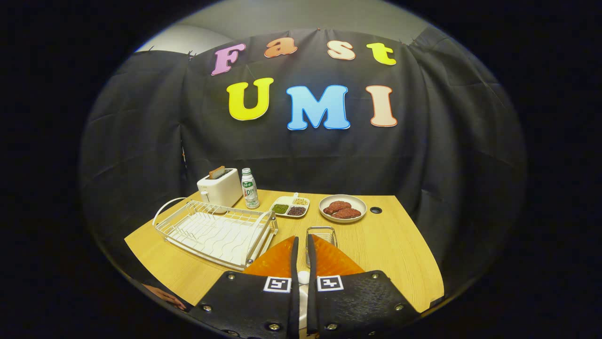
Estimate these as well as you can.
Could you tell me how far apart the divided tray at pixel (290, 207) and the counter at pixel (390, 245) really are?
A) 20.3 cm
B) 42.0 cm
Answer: B) 42.0 cm
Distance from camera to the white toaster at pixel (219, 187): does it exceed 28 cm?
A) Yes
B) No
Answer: A) Yes
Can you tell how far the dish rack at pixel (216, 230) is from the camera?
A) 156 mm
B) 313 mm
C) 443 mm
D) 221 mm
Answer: C) 443 mm
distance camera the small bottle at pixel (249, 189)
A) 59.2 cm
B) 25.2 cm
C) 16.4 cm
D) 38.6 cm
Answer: A) 59.2 cm
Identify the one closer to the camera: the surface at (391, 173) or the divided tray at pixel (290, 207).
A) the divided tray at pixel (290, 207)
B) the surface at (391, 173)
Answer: A) the divided tray at pixel (290, 207)
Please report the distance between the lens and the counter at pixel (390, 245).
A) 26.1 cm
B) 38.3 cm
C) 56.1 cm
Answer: B) 38.3 cm
